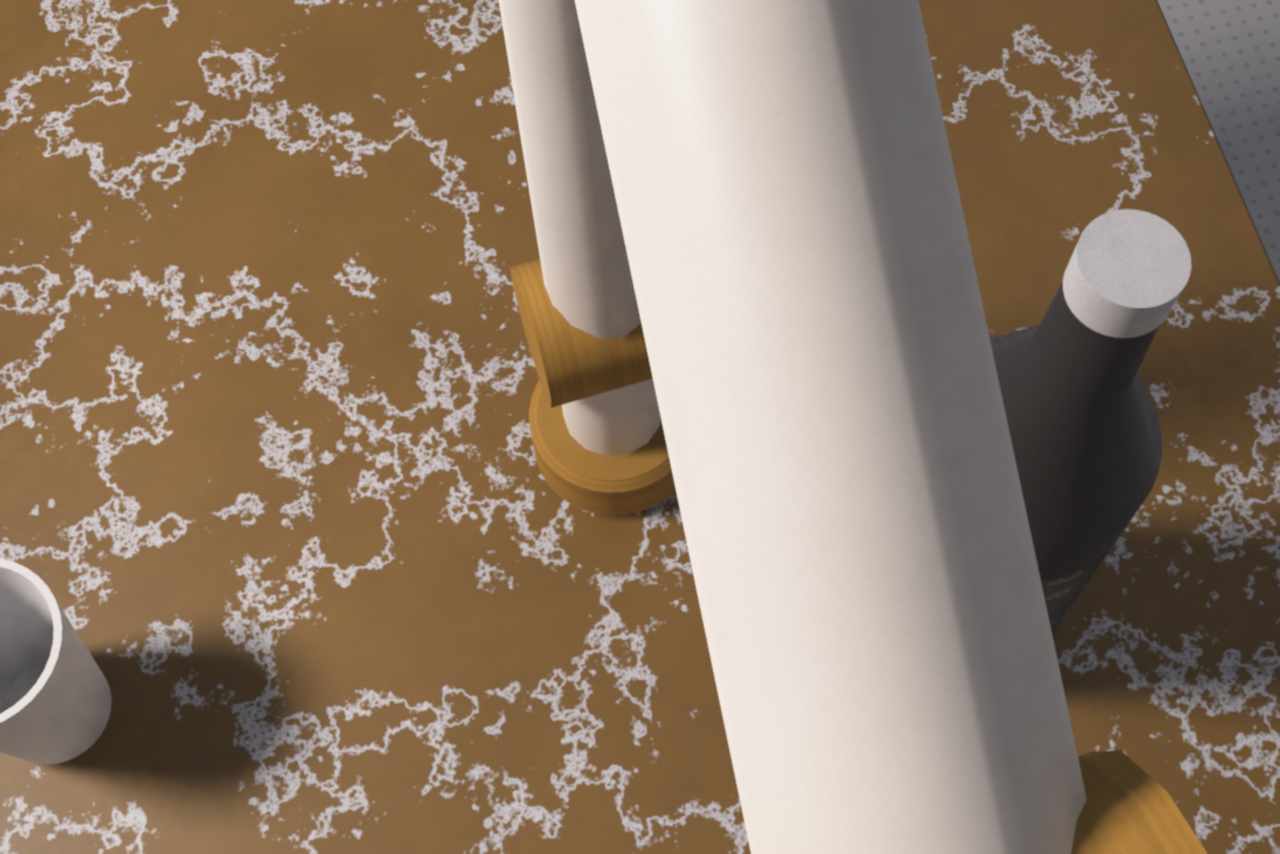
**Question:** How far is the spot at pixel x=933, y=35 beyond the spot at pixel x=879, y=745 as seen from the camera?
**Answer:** about 649 mm

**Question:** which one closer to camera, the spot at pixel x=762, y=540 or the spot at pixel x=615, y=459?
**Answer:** the spot at pixel x=762, y=540

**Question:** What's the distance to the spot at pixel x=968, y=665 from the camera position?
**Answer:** about 193 mm

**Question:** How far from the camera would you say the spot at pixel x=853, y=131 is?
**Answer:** about 194 mm

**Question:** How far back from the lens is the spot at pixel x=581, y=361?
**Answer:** about 618 mm

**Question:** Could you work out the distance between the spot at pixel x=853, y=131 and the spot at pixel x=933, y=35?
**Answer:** about 678 mm

